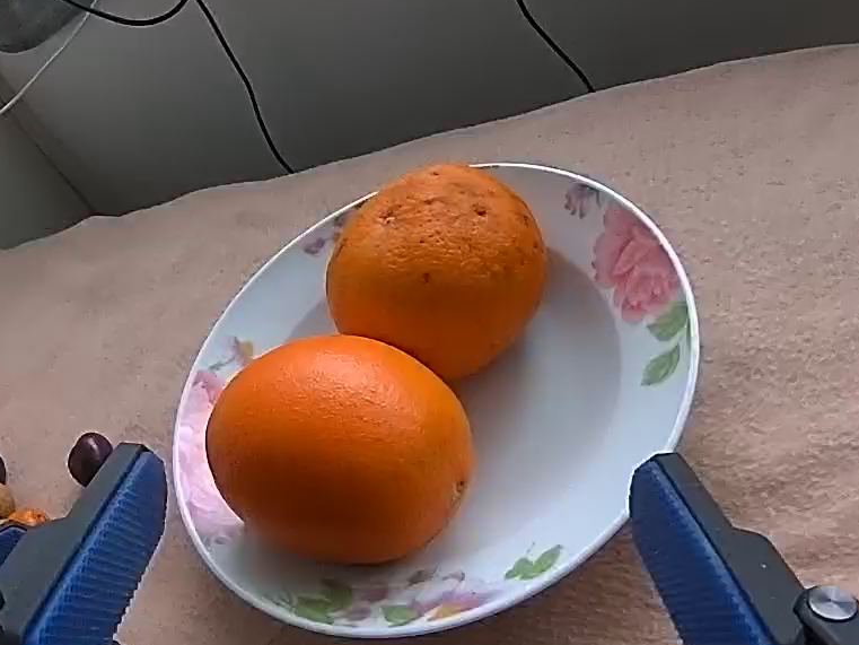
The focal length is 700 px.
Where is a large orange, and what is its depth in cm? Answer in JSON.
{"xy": [334, 438], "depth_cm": 16.7}
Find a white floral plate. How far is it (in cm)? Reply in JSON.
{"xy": [592, 393], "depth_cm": 20.1}
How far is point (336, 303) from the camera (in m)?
0.219
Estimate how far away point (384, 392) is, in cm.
17.4
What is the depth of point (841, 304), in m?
0.192
